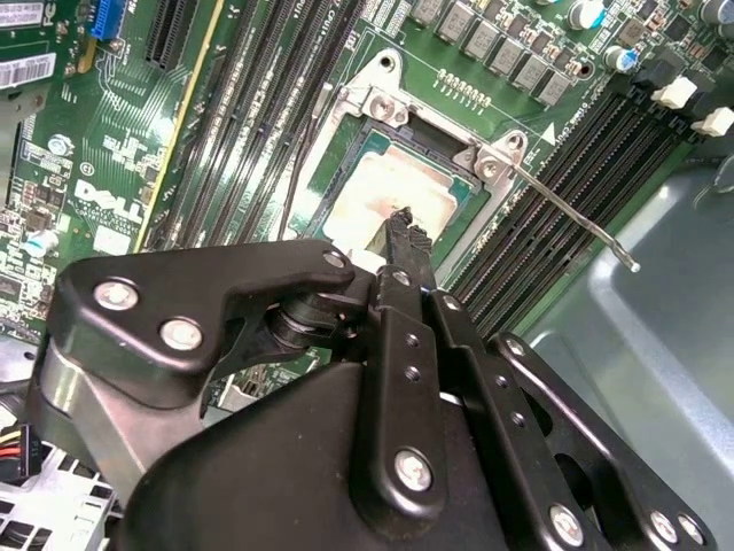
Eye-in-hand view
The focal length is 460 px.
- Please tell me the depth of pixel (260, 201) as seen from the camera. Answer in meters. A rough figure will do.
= 0.18
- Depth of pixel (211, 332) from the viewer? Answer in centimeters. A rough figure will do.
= 7
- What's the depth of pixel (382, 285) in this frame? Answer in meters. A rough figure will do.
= 0.12
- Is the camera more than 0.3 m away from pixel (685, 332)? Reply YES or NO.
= NO
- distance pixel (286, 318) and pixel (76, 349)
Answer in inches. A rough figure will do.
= 2
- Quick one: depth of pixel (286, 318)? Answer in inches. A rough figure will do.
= 4
